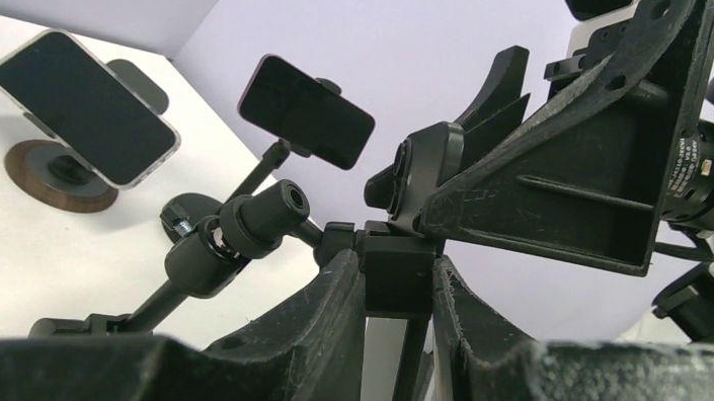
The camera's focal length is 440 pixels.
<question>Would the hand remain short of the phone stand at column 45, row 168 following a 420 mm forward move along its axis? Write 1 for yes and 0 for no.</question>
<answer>0</answer>
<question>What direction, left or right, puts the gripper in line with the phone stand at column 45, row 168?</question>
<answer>Pretty sure it's left.</answer>
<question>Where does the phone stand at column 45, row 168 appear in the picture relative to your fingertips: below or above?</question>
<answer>The phone stand at column 45, row 168 appears above the fingertips in the picture.</answer>
